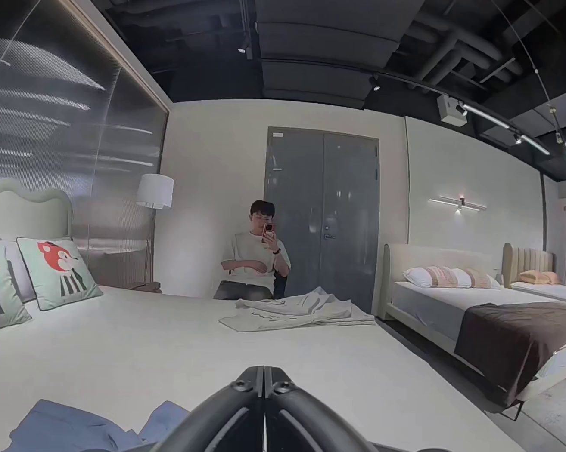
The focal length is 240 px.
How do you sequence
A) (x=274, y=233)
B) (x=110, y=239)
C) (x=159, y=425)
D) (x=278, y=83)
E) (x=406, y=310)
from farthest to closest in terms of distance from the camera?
(x=278, y=83), (x=406, y=310), (x=110, y=239), (x=274, y=233), (x=159, y=425)

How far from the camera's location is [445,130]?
121.09 inches

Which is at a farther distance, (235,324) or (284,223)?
(284,223)

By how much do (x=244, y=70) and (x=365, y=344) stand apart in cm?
357.1

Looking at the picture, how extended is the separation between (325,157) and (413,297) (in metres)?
1.910

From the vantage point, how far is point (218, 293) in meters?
1.533

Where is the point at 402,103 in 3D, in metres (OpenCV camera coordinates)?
(1.755, -1.870, 3.114)

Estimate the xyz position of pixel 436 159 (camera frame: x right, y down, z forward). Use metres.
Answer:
(2.182, -1.019, 3.017)

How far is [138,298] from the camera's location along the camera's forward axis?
1086 mm

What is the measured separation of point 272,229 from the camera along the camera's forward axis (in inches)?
67.86

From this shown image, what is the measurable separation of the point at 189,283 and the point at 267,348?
2321 mm

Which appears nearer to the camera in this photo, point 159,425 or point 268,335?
point 159,425

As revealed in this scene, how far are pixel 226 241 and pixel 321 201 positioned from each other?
1.223m

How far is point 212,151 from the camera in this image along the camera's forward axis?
2910 mm

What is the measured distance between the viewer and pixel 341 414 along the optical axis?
14.44 inches

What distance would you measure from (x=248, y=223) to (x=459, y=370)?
2.530 m

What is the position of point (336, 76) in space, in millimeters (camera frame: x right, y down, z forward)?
(613, -1716, 2448)

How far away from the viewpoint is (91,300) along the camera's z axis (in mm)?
925

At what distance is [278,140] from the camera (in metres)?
2.960

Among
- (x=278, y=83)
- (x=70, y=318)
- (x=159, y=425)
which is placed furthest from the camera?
(x=278, y=83)

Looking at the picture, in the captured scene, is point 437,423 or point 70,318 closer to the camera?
point 437,423

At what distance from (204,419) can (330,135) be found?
325.0 cm

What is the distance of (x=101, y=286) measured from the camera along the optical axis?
1223 mm
